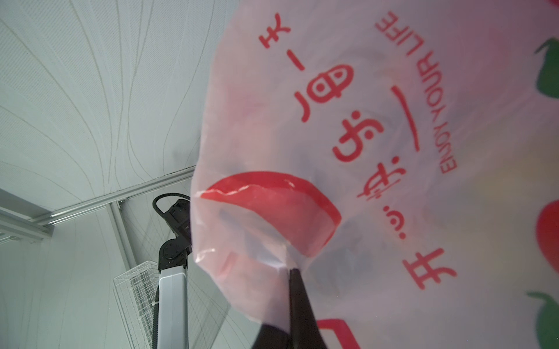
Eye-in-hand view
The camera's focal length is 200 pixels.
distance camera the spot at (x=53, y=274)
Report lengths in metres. Approx. 0.590 metres.
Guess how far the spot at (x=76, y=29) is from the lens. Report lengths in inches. Approx. 12.1 inches.
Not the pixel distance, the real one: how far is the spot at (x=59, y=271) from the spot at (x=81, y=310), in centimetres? Approx. 13.2 centimetres.
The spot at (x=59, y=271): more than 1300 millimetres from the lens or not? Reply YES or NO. NO.
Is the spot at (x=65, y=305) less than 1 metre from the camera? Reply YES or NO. YES.
